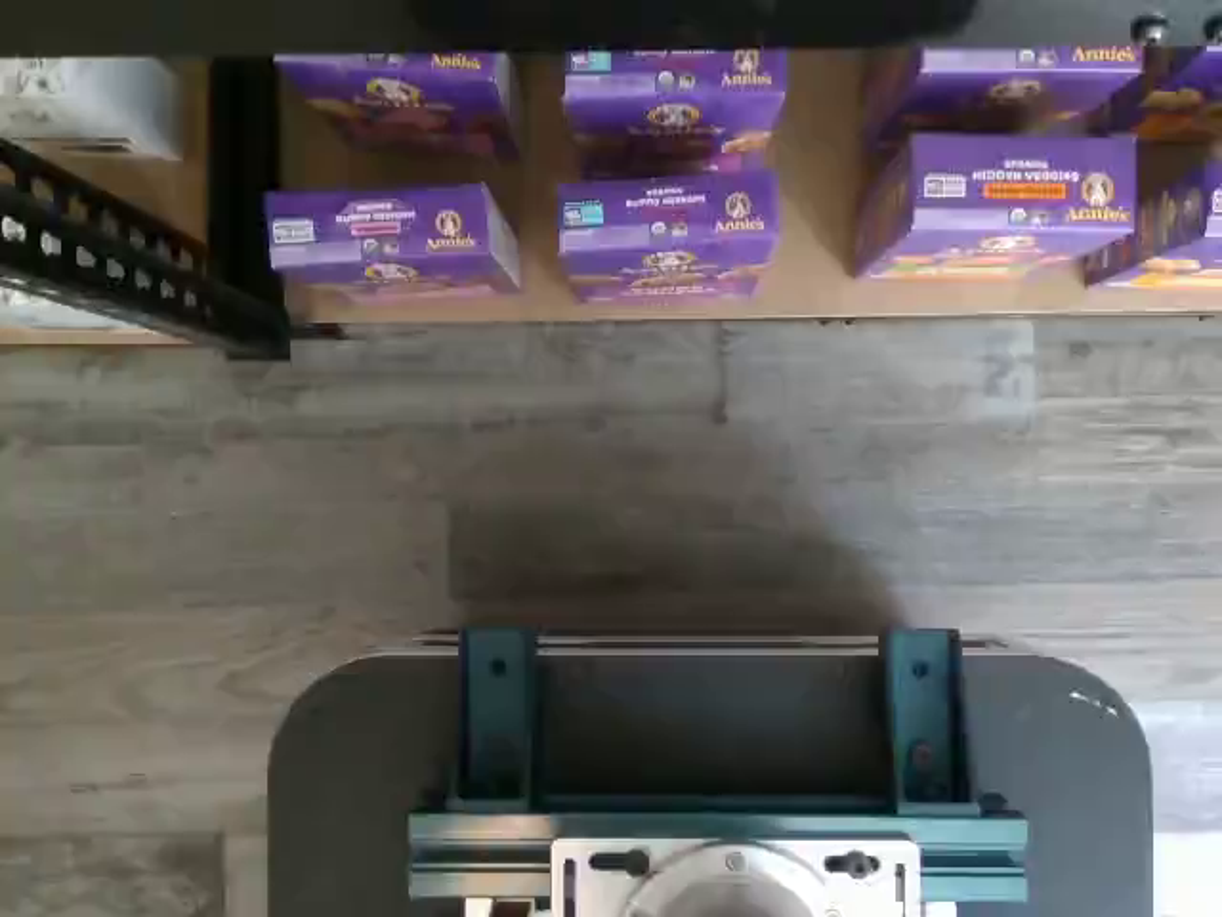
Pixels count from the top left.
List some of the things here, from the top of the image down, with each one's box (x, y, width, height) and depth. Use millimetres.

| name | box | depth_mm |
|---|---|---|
| purple snack box | [863, 46, 279, 99] | 713 |
| purple snack box | [1094, 46, 128, 95] | 785 |
| purple snack box | [563, 50, 224, 128] | 735 |
| purple snack box | [275, 52, 244, 107] | 780 |
| white box | [0, 57, 181, 103] | 789 |
| purple snack box | [857, 134, 279, 145] | 717 |
| black perforated metal bracket | [0, 141, 288, 218] | 621 |
| purple snack box | [1085, 162, 137, 130] | 757 |
| purple snack box | [559, 170, 220, 132] | 720 |
| purple snack box | [265, 183, 254, 117] | 724 |
| white box | [0, 287, 147, 45] | 827 |

